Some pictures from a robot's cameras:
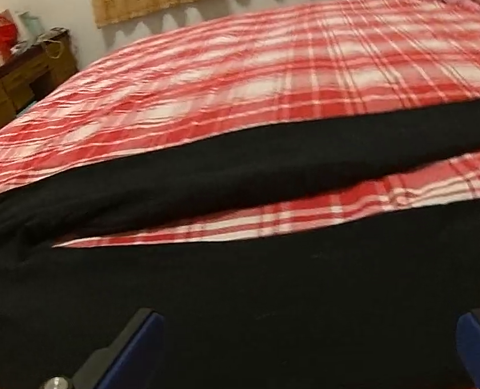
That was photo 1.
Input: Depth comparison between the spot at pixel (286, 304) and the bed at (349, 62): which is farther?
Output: bed at (349, 62)
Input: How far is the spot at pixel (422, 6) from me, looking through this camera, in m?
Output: 0.891
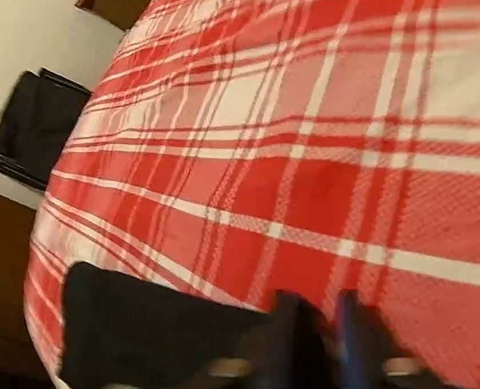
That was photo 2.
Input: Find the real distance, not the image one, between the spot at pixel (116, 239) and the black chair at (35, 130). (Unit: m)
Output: 1.780
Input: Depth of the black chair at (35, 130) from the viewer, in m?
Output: 1.678
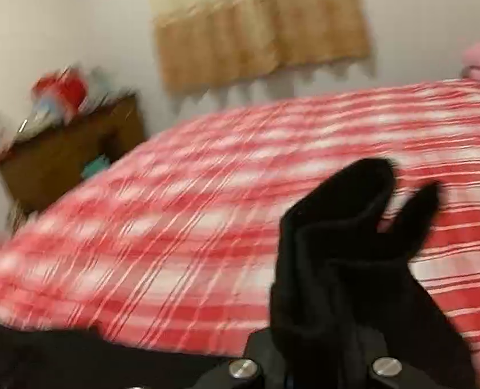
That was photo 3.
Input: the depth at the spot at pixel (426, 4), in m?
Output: 1.765
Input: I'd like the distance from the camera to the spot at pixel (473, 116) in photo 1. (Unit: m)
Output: 0.302
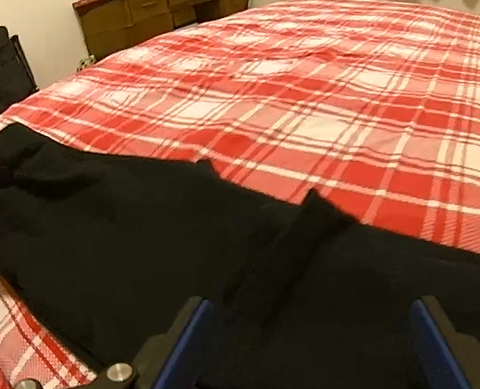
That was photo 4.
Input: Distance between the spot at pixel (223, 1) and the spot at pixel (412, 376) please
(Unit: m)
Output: 2.607
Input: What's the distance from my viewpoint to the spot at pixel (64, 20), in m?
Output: 1.897
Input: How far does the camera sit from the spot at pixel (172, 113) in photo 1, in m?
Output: 0.519
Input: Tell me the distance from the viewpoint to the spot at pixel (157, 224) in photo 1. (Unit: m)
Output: 0.297
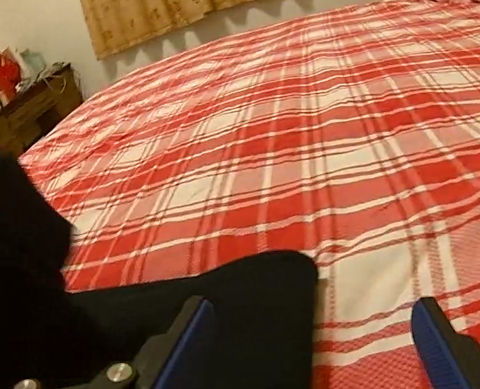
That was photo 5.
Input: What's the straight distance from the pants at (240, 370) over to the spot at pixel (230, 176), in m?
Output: 0.239
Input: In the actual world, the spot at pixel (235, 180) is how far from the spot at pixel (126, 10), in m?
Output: 2.339
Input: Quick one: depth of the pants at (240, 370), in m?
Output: 0.151
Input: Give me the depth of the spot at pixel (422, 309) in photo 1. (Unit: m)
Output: 0.156
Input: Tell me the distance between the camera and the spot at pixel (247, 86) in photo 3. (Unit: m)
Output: 2.471
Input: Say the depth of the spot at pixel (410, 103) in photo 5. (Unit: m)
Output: 0.370
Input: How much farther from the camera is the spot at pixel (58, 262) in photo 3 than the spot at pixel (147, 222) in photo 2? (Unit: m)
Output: 0.385
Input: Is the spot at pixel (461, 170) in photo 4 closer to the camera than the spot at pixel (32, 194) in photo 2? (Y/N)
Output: Y
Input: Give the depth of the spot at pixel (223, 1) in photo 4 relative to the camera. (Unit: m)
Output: 2.259
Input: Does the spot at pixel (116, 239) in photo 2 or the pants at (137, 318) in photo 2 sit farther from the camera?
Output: spot at pixel (116, 239) in photo 2
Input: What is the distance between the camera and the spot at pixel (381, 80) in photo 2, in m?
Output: 0.148
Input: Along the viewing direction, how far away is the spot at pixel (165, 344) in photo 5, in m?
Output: 0.089
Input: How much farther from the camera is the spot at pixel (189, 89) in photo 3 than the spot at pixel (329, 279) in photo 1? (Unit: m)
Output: 2.446
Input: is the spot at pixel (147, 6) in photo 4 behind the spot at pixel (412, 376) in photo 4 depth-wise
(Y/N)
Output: Y
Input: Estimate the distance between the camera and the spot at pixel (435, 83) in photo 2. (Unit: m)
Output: 0.126
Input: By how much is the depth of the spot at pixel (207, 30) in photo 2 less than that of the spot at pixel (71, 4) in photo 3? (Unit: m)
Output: 2.308
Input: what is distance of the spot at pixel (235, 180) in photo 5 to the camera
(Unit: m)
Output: 0.356
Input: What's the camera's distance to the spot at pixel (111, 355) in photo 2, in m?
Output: 0.204
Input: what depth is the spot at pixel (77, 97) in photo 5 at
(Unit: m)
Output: 2.504
